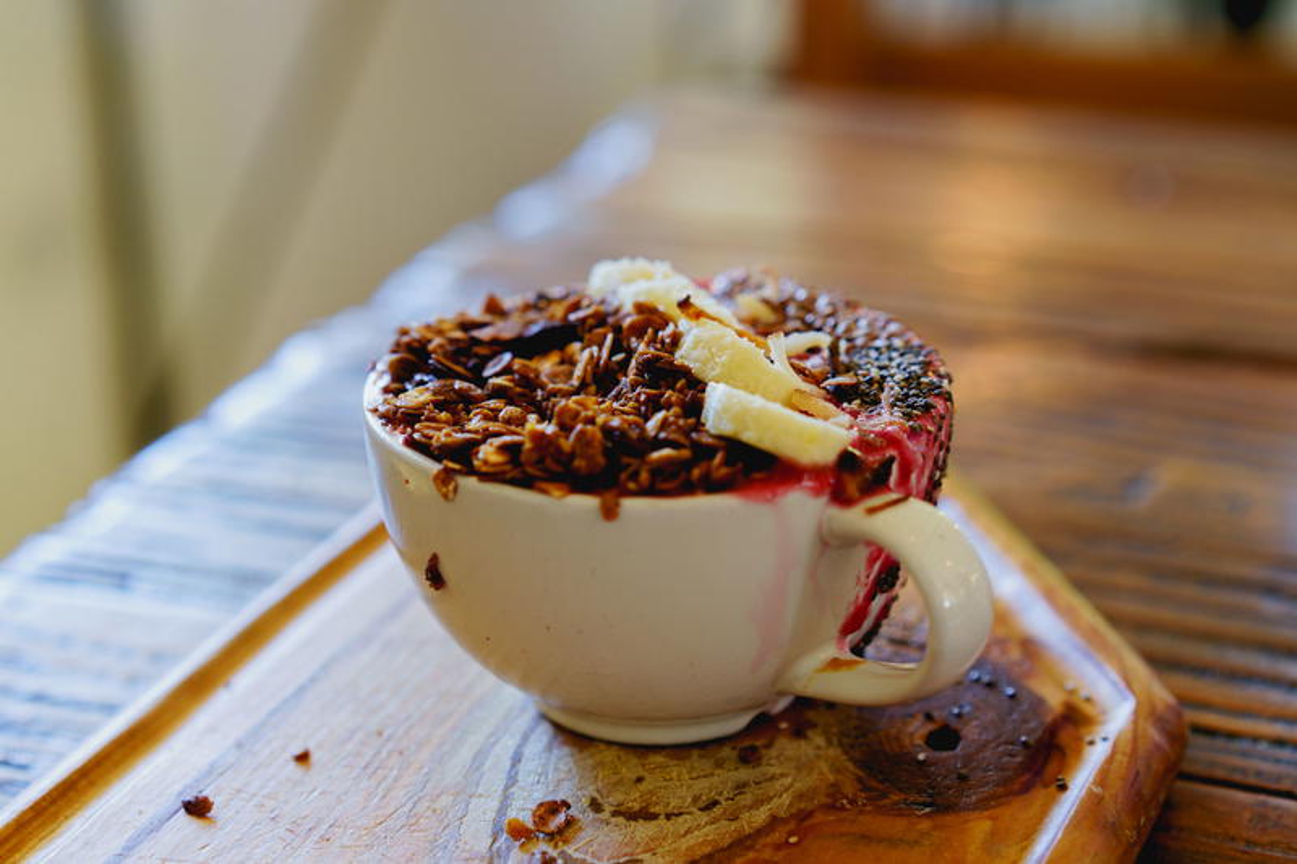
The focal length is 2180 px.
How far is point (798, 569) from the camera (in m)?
0.45
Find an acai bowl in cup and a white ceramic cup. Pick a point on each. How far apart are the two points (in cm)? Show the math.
Acai bowl in cup: pixel (681, 522), depth ≈ 43.6 cm
White ceramic cup: pixel (672, 595), depth ≈ 44.4 cm
Gap across the image ≈ 1.5 cm
Depth gap = 44.4 − 43.6 = 0.8 cm
Straight-line distance = √(gap across the image² + depth gap²) = √(1.5² + 0.8²) = 1.7 cm
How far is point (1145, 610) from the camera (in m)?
0.56
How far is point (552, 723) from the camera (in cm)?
48.9
